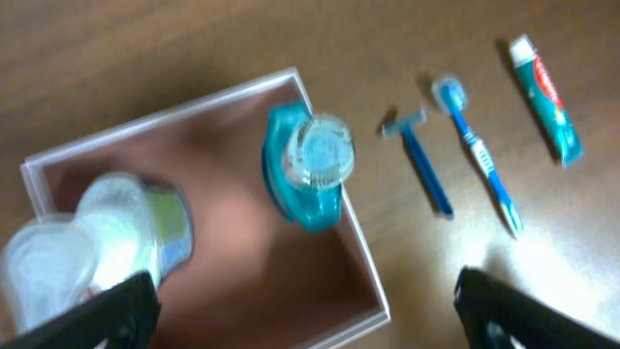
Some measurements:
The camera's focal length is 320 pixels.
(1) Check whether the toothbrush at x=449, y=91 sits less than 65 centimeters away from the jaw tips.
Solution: yes
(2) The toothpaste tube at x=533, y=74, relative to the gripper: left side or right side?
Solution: right
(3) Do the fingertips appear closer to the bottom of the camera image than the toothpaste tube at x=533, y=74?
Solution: yes
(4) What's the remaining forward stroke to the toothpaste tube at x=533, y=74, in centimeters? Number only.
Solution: 28
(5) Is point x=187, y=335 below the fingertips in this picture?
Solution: yes
